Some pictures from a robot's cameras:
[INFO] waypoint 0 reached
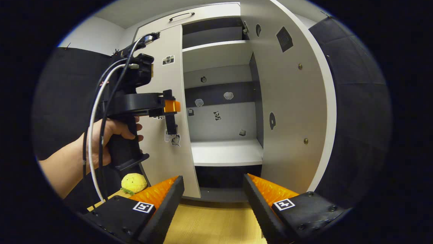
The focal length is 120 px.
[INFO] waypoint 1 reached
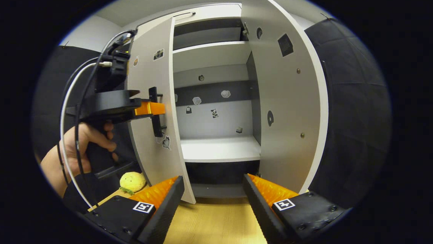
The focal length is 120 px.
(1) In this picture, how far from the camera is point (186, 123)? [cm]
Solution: The depth is 69.4 centimetres.
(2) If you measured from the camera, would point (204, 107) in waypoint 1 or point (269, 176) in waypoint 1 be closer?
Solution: point (269, 176) in waypoint 1
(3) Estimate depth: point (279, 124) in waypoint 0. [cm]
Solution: I'd say 21.3 centimetres.
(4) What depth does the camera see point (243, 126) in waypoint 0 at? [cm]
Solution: I'd say 63.4 centimetres.
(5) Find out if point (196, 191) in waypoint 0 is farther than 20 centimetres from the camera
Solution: yes
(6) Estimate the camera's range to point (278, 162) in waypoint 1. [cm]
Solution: Looks like 22.6 centimetres.
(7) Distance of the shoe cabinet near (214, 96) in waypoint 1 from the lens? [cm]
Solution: About 64.5 centimetres.
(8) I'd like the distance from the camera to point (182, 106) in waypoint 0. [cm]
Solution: It's 35.6 centimetres away.
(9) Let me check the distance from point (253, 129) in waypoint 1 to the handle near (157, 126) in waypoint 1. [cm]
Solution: ~49.8 centimetres
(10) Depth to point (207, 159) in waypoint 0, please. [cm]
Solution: The depth is 43.9 centimetres.
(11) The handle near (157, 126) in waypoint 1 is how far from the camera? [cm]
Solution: Approximately 26.0 centimetres.
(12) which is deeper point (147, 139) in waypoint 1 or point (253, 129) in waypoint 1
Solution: Probably point (253, 129) in waypoint 1.
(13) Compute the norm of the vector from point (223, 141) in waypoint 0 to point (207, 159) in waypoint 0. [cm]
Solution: My estimate is 22.0 centimetres.
